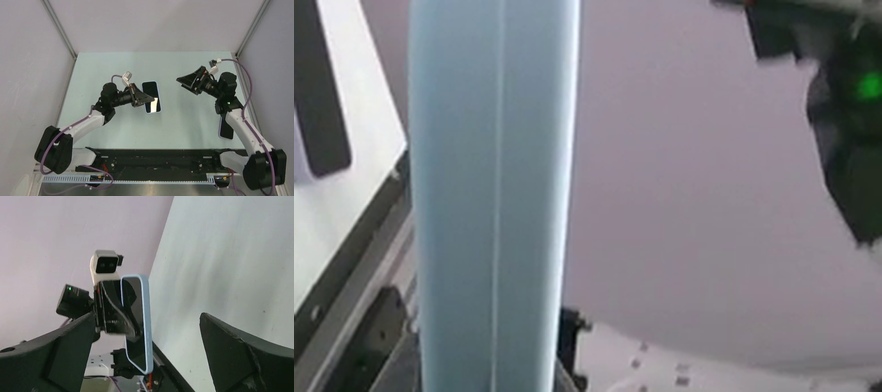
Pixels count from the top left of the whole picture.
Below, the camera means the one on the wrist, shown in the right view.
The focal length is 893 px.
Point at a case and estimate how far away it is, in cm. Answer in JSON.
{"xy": [495, 85], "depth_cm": 6.9}
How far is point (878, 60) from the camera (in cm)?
36.2
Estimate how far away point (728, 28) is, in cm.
73.0
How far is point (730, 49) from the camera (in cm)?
73.9
